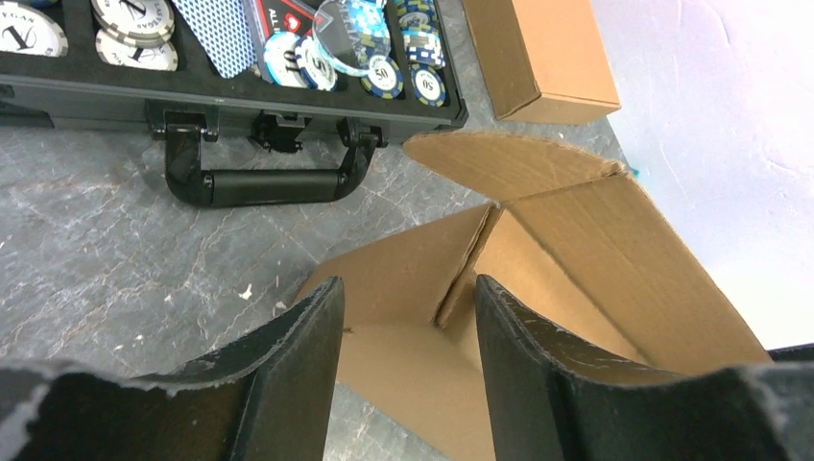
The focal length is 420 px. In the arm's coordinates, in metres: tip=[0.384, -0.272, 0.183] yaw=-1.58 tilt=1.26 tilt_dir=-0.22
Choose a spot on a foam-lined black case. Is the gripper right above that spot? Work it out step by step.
Foam-lined black case: at (72, 91)
Spot straight below the gripper: (272, 324)
Offset right in the image ~ -0.124 m
Offset up in the image ~ 0.099 m
Image right, in the arm's axes = (cos(yaw), sin(yaw)) = (cos(-1.58), sin(-1.58)) = (-0.009, -1.000)
Image up, in the arm's axes = (-sin(yaw), cos(yaw)) = (1.000, -0.009)
Move = offset right * image right + offset up * image up = -0.124 * (-0.009, -1.000) + 0.099 * (1.000, -0.009) = (0.100, 0.123) m
Target = tip + move = (0.384, -0.272) + (0.100, 0.123) = (0.484, -0.149) m
Distance to move = sqrt(0.100**2 + 0.123**2) = 0.159 m
Lined up (within 0.02 m)? 0.159 >= 0.02, so no
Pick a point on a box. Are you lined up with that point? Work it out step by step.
Box: at (535, 36)
Spot straight below the gripper: (272, 324)
Offset right in the image ~ 0.238 m
Offset up in the image ~ 0.318 m
Image right, in the arm's axes = (cos(yaw), sin(yaw)) = (cos(-1.58), sin(-1.58)) = (-0.009, -1.000)
Image up, in the arm's axes = (-sin(yaw), cos(yaw)) = (1.000, -0.009)
Move = offset right * image right + offset up * image up = 0.238 * (-0.009, -1.000) + 0.318 * (1.000, -0.009) = (0.316, -0.241) m
Target = tip + move = (0.384, -0.272) + (0.316, -0.241) = (0.700, -0.513) m
Distance to move = sqrt(0.316**2 + (-0.241)**2) = 0.397 m
Lined up (within 0.02 m)? 0.397 >= 0.02, so no
